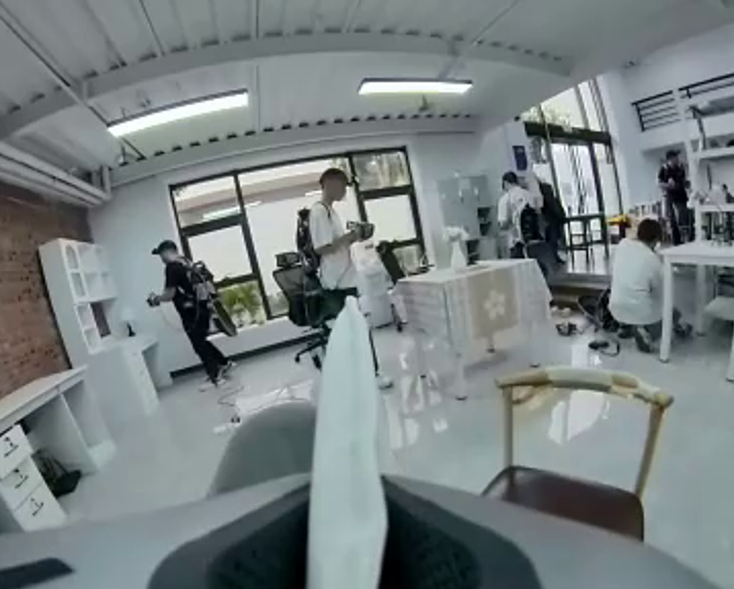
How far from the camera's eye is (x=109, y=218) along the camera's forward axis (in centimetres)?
323.2

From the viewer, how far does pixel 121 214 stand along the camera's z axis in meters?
3.293

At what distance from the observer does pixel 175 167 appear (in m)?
3.390

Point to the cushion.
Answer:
(345,462)

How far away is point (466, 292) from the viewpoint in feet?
5.790

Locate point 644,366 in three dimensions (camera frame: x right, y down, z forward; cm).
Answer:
(186.6, 43.3, 164.8)

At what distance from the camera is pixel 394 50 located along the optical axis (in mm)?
2290

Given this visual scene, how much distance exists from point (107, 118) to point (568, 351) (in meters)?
4.471

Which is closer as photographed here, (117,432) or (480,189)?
(117,432)

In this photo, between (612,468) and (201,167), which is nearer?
(612,468)

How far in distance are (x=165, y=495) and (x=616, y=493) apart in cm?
202.4

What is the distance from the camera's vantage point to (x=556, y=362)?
6.654 ft

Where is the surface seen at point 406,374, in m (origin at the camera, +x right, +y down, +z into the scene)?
(0.319, 0.631, 2.384)

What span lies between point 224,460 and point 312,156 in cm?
432.0

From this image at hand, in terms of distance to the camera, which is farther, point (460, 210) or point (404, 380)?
point (460, 210)

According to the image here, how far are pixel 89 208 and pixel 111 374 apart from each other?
2.352 m

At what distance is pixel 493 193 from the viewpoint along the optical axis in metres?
4.523

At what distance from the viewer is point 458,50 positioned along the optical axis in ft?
8.137
